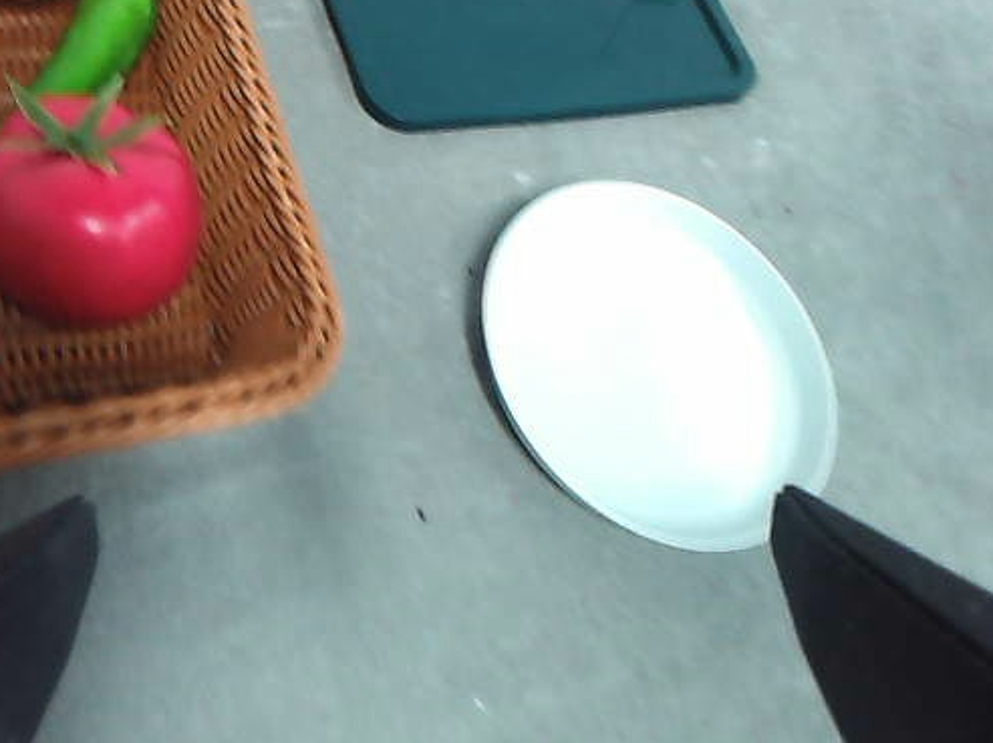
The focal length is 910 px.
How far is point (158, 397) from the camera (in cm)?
29.4
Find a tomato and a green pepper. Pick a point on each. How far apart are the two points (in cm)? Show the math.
Tomato: pixel (85, 230), depth ≈ 29.2 cm
Green pepper: pixel (115, 15), depth ≈ 38.2 cm
Difference across the image ≈ 9.9 cm
Depth difference = 38.2 - 29.2 = 9.0 cm
Distance = √(difference across the image² + depth difference²) = √(9.9² + 9.0²) = 13.4 cm
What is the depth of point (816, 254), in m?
0.532
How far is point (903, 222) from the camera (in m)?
0.574
